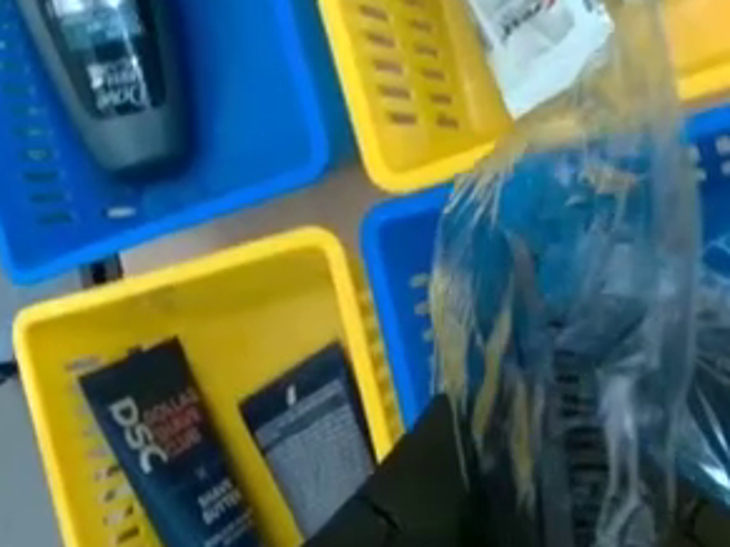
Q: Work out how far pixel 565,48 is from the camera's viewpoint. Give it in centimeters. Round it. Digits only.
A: 22
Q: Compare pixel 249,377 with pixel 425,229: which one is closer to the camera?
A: pixel 425,229
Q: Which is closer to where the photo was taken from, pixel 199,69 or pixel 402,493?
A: pixel 402,493
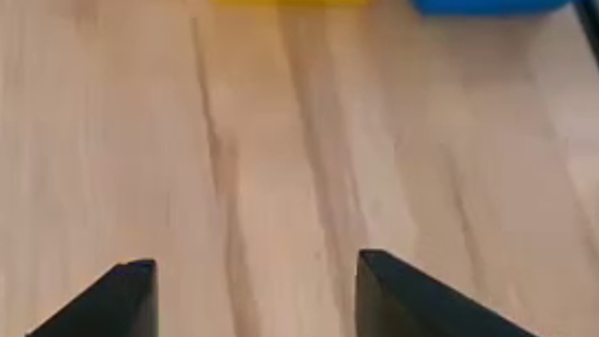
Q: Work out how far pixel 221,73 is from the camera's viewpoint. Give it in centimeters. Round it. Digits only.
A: 35
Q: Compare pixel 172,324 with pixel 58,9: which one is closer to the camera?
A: pixel 172,324
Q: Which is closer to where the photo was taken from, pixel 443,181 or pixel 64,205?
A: pixel 64,205
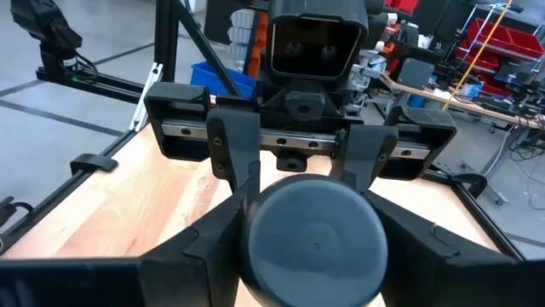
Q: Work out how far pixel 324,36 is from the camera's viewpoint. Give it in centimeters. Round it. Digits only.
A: 14
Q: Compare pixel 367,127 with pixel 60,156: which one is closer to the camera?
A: pixel 367,127
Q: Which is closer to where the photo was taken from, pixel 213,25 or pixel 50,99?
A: pixel 50,99
